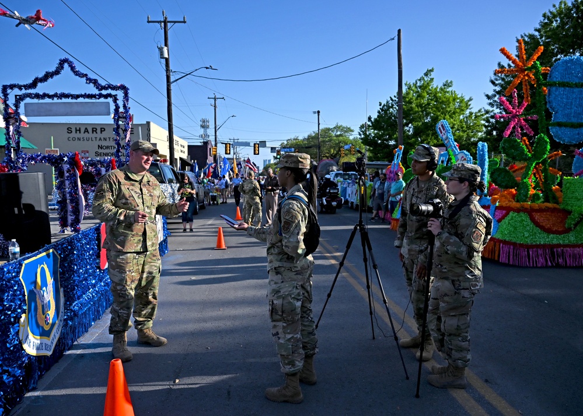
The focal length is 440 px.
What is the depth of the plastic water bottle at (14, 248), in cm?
426.6
